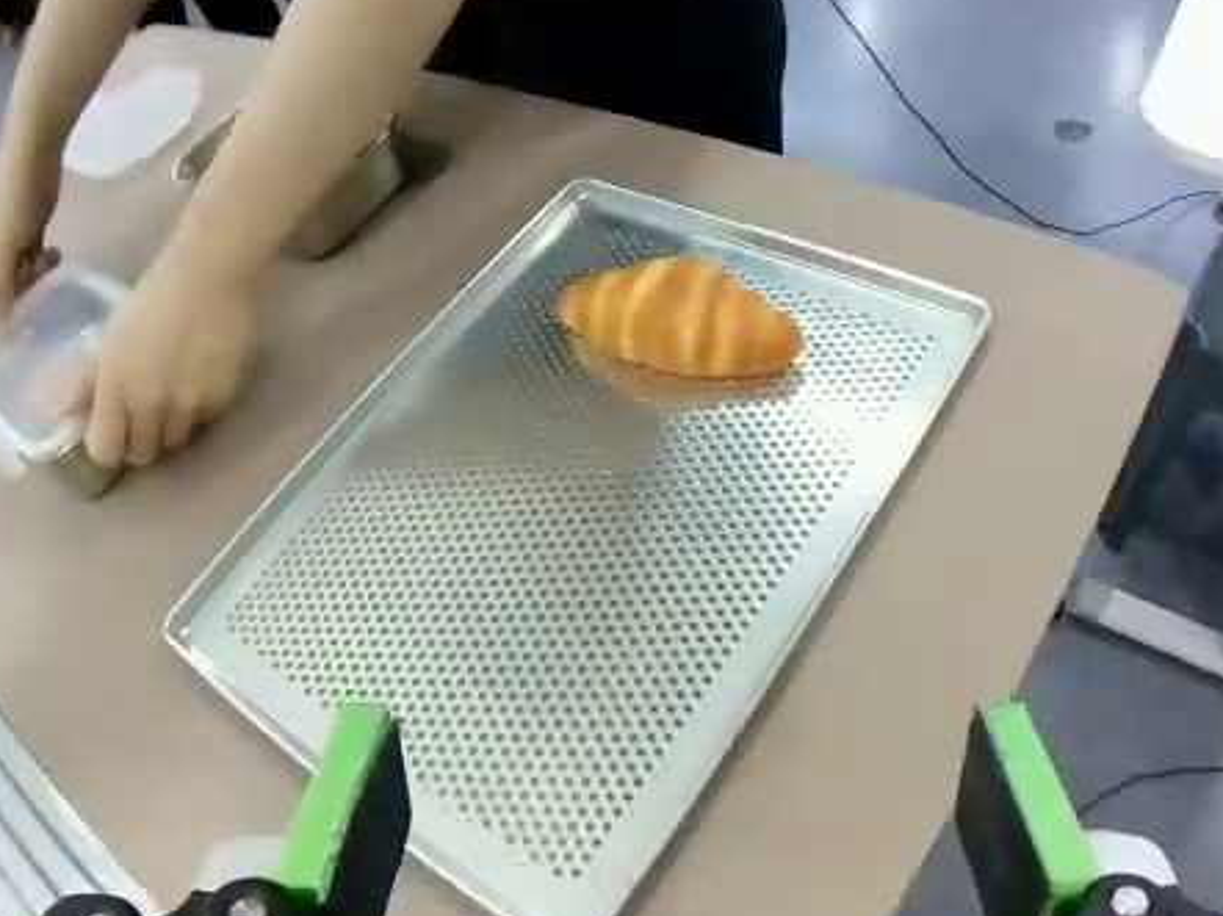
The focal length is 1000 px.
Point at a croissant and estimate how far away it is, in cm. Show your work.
Location: (679, 316)
Endpoints: (560, 318), (795, 318)
Apparent size = 795 - 560 = 235 px
Physical size ~ 13.6 cm
Depth = focal length * physical size / apparent size = 1000 * 13.6 / 235 = 57.9 cm
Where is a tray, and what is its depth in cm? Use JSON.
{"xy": [513, 646], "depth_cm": 47.9}
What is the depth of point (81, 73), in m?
0.643
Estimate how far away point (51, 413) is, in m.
0.606
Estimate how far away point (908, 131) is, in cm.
205.0
